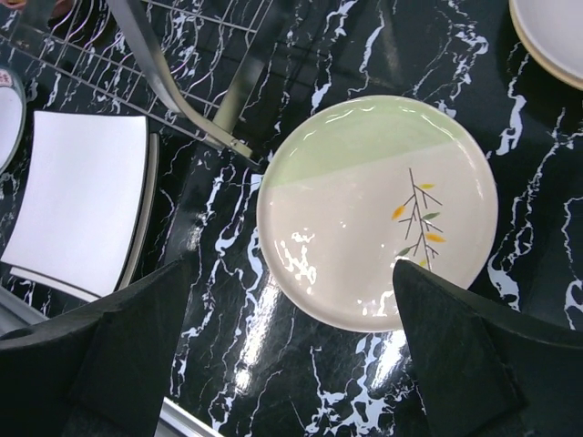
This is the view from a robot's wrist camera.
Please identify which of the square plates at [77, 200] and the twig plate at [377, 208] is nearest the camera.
the twig plate
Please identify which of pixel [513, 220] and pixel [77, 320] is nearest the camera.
pixel [77, 320]
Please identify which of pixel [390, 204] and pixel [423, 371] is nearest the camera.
pixel [423, 371]
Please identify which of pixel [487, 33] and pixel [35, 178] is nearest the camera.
pixel [487, 33]
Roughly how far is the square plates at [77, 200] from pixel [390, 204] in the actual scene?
around 37.3cm
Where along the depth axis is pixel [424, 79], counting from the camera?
around 32.5cm
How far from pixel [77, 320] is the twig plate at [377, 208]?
around 26.7cm
